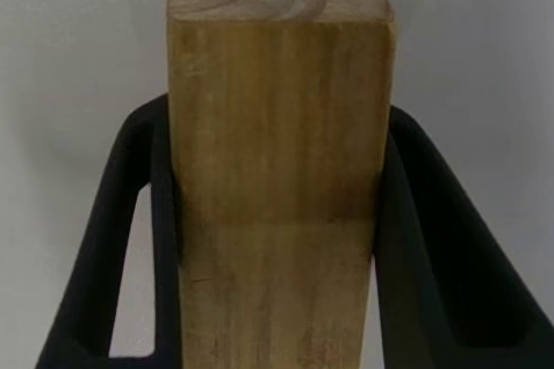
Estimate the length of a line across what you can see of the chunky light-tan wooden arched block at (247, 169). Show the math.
Physical span ≈ 2.9 cm
Opposite edges: (173, 169), (381, 169)
Span in the image = 381 − 173 = 208 px
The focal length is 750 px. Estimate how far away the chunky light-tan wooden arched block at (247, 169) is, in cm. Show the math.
Depth = focal length × physical span ÷ span in the image = 750 × 2.9 ÷ 208 = 10.5 cm
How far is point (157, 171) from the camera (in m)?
0.107
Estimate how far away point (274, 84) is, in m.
0.098
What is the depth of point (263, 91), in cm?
9.9
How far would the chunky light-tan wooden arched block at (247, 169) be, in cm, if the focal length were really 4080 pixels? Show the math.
Depth = focal length × physical span ÷ span in the image = 4080 × 2.9 ÷ 208 = 56.9 cm
